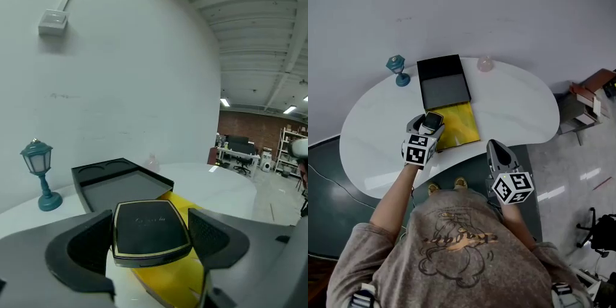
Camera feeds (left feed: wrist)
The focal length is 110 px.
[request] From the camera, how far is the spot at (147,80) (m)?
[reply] From the viewpoint of this photo, the spot at (147,80) is 0.496 meters away.
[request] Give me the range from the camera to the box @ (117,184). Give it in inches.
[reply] Measured from the camera, the box @ (117,184) is 11.3 inches away.
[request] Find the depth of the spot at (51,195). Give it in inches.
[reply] Seen from the camera, the spot at (51,195) lies at a depth of 9.0 inches.
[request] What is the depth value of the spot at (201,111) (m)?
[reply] The spot at (201,111) is at a depth of 1.037 meters.
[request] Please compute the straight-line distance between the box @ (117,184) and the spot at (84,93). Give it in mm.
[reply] Going straight from the box @ (117,184) to the spot at (84,93) covers 335 millimeters.
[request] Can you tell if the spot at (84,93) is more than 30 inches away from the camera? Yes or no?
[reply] no
